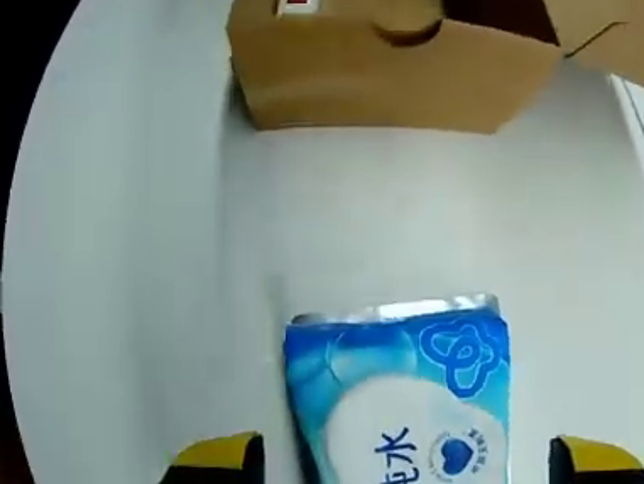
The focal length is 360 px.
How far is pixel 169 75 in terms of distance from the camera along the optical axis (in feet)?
0.775

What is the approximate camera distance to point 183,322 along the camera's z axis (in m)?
0.198

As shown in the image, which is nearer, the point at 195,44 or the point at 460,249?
the point at 460,249

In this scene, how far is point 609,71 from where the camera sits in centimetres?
12.4

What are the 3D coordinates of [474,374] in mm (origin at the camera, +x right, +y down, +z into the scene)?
(61, 54, 129)

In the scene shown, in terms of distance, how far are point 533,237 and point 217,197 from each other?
19.9cm

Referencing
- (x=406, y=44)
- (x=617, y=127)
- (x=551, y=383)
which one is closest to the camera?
(x=406, y=44)

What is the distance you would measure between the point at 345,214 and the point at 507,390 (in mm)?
129

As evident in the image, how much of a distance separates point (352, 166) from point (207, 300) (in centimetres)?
11.6

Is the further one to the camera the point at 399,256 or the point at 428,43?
the point at 399,256

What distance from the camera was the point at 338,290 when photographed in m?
0.197

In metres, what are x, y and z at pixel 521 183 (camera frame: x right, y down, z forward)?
(0.127, -0.041, 0.204)

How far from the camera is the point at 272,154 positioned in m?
0.216

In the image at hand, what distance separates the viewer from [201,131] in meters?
0.223

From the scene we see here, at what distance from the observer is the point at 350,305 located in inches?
7.67

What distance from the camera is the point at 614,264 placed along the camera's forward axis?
18.9 cm

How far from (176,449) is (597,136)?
376 millimetres

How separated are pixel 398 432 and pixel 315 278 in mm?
101

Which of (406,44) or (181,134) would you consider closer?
(406,44)

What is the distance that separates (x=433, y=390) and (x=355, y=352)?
0.034 meters

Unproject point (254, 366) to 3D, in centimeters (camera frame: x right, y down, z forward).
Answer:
(-4.0, 6.9, 19.1)

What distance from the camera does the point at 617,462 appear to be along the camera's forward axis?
0.056 metres

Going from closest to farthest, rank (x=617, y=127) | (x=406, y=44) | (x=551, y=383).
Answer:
(x=406, y=44), (x=551, y=383), (x=617, y=127)
